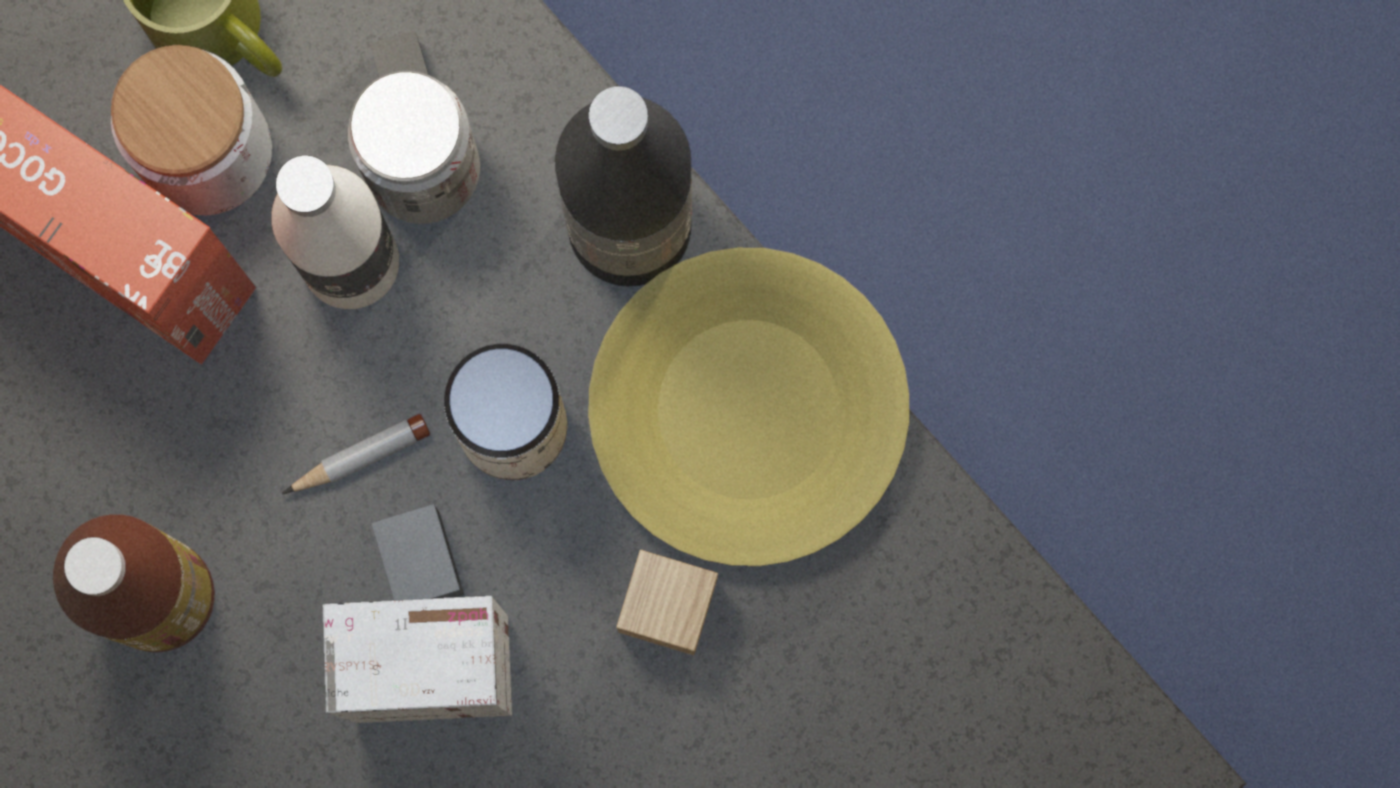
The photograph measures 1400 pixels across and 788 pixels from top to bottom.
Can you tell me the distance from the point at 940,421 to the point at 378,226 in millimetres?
968

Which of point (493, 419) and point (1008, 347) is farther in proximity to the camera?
point (1008, 347)

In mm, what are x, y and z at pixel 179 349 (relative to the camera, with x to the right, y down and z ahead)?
(-316, -27, 1940)

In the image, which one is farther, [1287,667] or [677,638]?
[1287,667]

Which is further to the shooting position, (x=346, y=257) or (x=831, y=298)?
(x=831, y=298)

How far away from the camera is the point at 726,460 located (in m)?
1.931

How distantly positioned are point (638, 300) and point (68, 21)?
1.298 ft

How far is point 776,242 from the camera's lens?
2725 millimetres

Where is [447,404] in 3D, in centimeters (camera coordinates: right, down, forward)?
(-14.4, 0.6, 181.8)

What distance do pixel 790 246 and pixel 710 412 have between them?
0.805 metres

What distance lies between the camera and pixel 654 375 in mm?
1935

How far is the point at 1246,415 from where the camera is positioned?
270.5cm

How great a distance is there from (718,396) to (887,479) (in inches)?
4.54

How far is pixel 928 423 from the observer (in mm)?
2704

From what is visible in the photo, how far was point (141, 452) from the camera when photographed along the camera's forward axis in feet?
6.347

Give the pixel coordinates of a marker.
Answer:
(364, 453)

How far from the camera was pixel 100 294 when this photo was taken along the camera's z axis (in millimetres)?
1933

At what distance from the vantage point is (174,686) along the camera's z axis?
1915 millimetres
